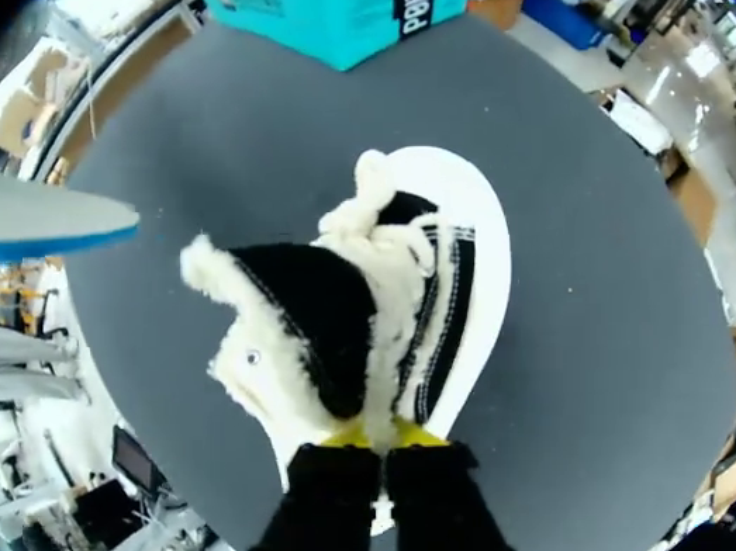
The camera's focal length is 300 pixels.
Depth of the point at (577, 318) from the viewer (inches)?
8.1in.
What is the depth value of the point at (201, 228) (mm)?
254mm.
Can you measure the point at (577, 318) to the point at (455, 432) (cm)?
14.4cm.
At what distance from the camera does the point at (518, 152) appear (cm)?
23.3cm.
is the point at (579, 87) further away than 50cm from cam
No.
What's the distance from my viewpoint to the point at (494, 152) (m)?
0.235m.
